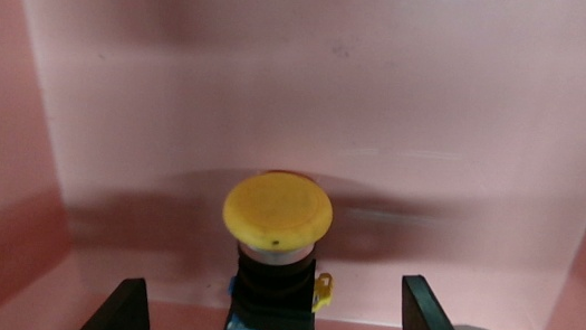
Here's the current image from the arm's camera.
the button located at column 276, row 272 relative to the jaws, all three axes please
Give it in centimetres. Answer in JSON. Count right and down and forward as positive.
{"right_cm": 0.1, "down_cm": -0.7, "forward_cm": -0.5}
